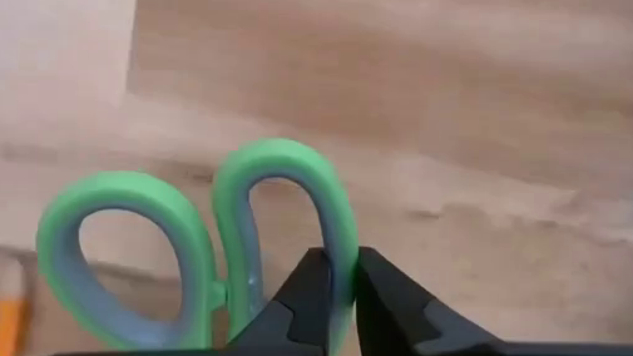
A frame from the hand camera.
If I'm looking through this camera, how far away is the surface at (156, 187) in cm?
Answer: 9.5 centimeters.
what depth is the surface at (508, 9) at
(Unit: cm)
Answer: 12.1 centimeters.
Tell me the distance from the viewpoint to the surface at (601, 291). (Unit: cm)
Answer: 13.6 centimeters.
